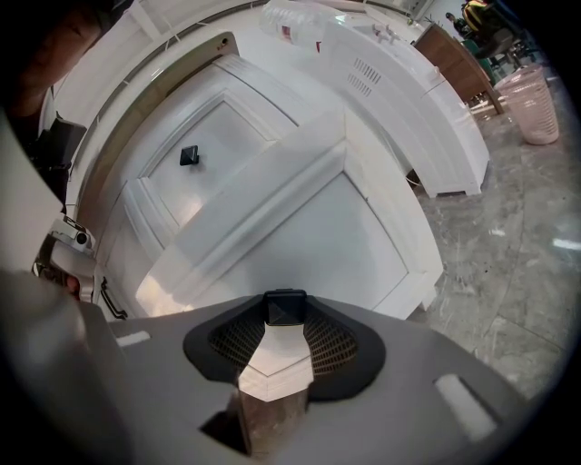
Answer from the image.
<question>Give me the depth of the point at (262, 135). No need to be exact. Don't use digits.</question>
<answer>Eighteen centimetres</answer>
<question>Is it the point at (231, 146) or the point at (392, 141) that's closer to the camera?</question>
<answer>The point at (231, 146)</answer>
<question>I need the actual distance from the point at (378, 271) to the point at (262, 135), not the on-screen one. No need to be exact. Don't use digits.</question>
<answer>Twenty-eight centimetres</answer>
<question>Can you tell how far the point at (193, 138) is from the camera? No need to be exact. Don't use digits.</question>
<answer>Eighteen centimetres</answer>
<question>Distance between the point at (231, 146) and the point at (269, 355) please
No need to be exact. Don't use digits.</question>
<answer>Thirty-six centimetres</answer>
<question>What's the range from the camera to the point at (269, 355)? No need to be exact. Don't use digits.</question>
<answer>Twenty centimetres</answer>
